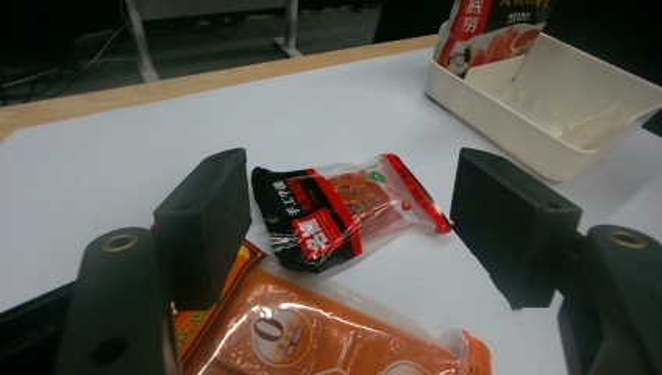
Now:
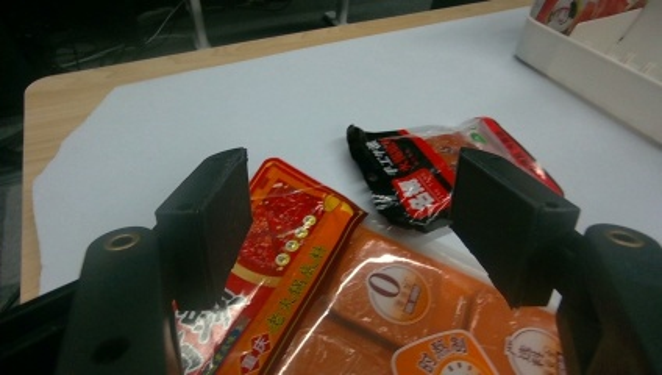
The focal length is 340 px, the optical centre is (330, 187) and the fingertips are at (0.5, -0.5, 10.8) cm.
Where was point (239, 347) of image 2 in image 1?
out of view
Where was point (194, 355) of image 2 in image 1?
out of view
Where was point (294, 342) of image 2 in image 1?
out of view
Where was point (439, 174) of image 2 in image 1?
[336, 213]
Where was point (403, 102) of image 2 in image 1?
[316, 140]
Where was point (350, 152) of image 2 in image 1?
[253, 194]
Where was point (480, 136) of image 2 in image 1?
[380, 174]
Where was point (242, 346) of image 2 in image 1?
out of view
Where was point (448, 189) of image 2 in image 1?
[343, 229]
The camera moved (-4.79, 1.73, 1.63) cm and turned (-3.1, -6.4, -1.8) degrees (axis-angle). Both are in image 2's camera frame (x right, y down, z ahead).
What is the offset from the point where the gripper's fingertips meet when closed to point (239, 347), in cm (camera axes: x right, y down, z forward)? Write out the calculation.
Match in image 1: out of view, so can't triangulate
Estimated depth ≈ 17.6 cm
Right of the camera = (x - centre x) × depth / focal length = (239 - 330) × 17.6 / 340 = -4.7 cm
Down from the camera = (y - centre y) × depth / focal length = (347 - 187) × 17.6 / 340 = 8.3 cm
From the fingertips = (right, down, depth) - fingertips = (-4.7, 8.3, 17.6) - (0.5, -0.5, 10.8) = (-5.2, 8.8, 6.8) cm
Between the fingers? no
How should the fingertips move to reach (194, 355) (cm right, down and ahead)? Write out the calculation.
Match in image 1: out of view, so can't triangulate
Estimated depth ≈ 17.4 cm
Right of the camera ≈ -7.1 cm
Down from the camera ≈ 8.7 cm
From the fingertips = (right, down, depth) - fingertips = (-7.1, 8.7, 17.4) - (0.5, -0.5, 10.8) = (-7.6, 9.2, 6.6) cm
Between the fingers? no
